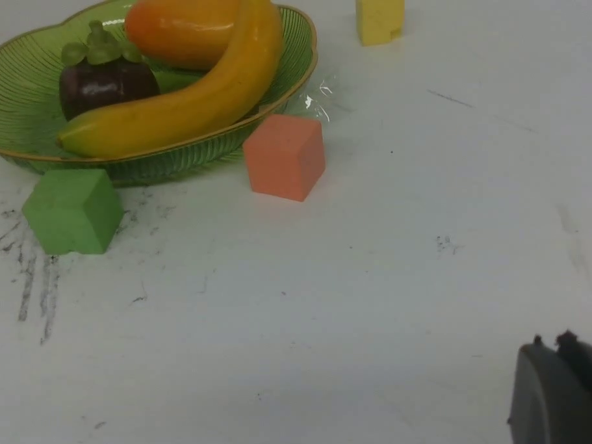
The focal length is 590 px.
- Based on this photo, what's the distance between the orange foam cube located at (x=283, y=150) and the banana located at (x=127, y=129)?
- 0.095 m
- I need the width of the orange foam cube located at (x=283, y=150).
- 0.052 m
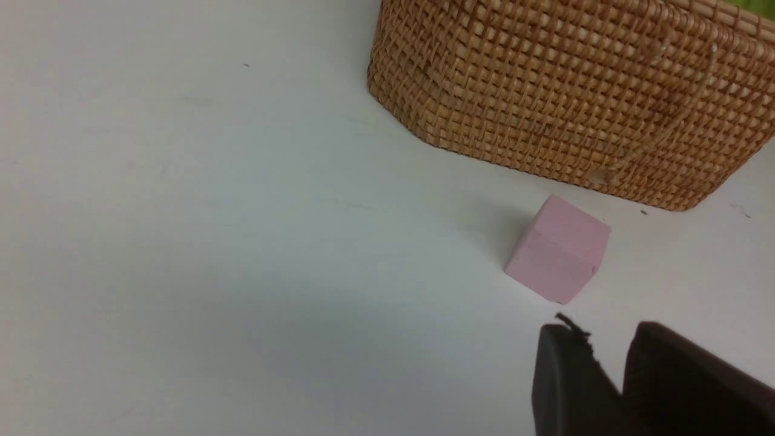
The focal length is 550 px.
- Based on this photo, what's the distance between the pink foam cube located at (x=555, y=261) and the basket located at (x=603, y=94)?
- 0.106 m
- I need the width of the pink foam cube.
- 0.036 m
